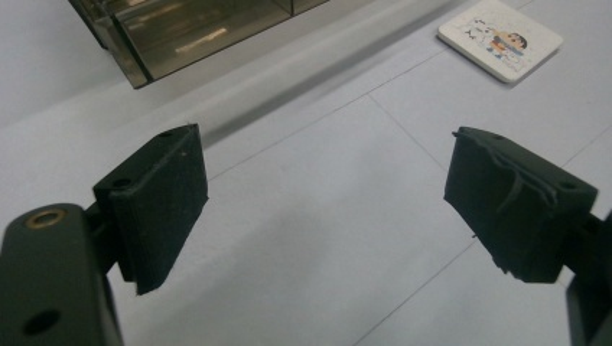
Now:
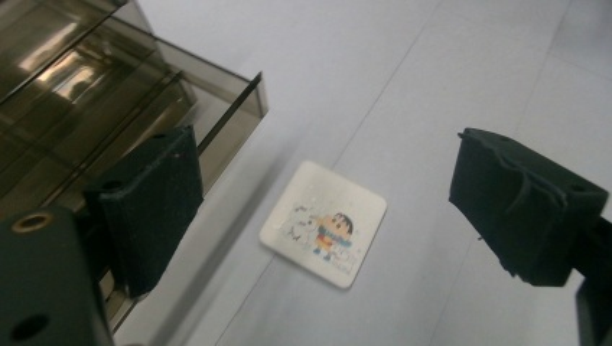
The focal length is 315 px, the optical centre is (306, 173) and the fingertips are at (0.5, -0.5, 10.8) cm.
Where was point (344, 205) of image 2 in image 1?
[521, 29]
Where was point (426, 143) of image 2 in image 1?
out of view
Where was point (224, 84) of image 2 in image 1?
out of view
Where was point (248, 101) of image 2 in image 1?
out of view
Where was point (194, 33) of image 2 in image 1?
out of view
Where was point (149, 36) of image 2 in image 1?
out of view
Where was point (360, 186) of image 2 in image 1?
[539, 23]
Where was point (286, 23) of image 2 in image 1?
out of view
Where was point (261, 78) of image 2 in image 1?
out of view
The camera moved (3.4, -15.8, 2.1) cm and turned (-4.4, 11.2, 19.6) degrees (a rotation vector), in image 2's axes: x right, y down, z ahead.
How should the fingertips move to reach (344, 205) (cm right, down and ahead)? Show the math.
In image 1: (521, 29)
Lens distortion: small
Corrected for the turn = (521, 29) rotated by (4.4, -11.2, -19.6) degrees = (389, -38)
Shift in y = -38 - 205 = -243 px
Pixels from centre = -38 - 173 = -211 px
Depth = (focal length × move down - pixels from centre × move ahead) / shift = (315 × (-15.8) - (-211) × 2.1) / (-243) = (-4977 - (-443.1)) / (-243) = -4533.9 / (-243) = 18.7 cm
Right of the camera = (x - centre x) × depth / focal length = (344 - 306) × 18.7 / 315 = 2.3 cm
Down from the camera = (y - centre y) × depth / focal length = (205 - 173) × 18.7 / 315 = 1.9 cm
From the fingertips = (right, down, depth) - fingertips = (2.3, 1.9, 18.7) - (0.5, -0.5, 10.8) = (1.8, 2.4, 7.9) cm
Would closing now pinch that exact spot? no
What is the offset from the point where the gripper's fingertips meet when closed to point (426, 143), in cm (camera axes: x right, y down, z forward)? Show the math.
In image 1: out of view, so can't triangulate
Depth ≈ 20.6 cm
Right of the camera = (x - centre x) × depth / focal length = (426 - 306) × 20.6 / 315 = 7.8 cm
Down from the camera = (y - centre y) × depth / focal length = (143 - 173) × 20.6 / 315 = -2.0 cm
From the fingertips = (right, down, depth) - fingertips = (7.8, -2.0, 20.6) - (0.5, -0.5, 10.8) = (7.3, -1.5, 9.8) cm
Would closing now pinch that exact spot? no
